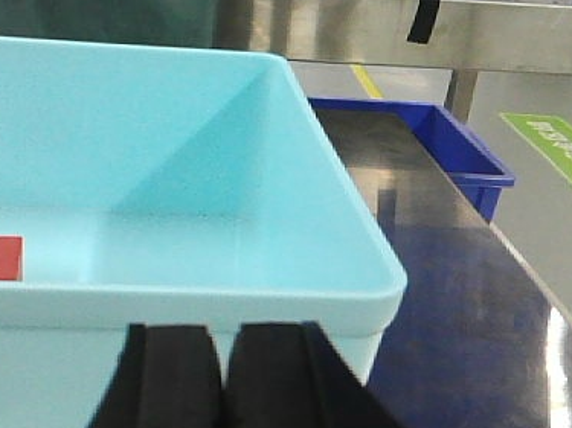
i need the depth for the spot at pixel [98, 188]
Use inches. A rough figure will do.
The camera is 17 inches from the spot at pixel [98, 188].
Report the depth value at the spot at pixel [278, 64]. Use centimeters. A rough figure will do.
41 centimeters or so.
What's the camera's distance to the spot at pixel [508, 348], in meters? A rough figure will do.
Depth: 0.38 meters.
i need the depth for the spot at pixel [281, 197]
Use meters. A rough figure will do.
0.37 meters from the camera.
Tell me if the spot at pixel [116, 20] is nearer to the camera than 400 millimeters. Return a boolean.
false
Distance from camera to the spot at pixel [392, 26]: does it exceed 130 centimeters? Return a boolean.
false
